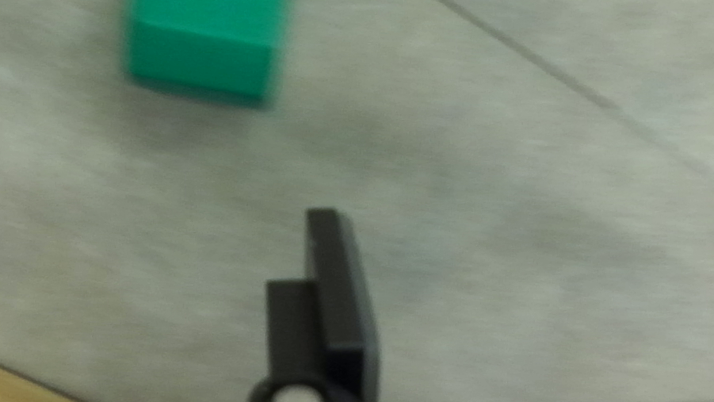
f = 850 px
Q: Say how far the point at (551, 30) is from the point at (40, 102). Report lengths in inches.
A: About 6.5 in
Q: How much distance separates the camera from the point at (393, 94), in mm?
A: About 277 mm
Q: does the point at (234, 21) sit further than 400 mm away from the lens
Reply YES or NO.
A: NO
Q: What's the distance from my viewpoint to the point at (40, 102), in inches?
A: About 11.0 in
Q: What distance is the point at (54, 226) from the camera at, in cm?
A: About 31.4 cm
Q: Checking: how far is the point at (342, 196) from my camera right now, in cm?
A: About 30.2 cm
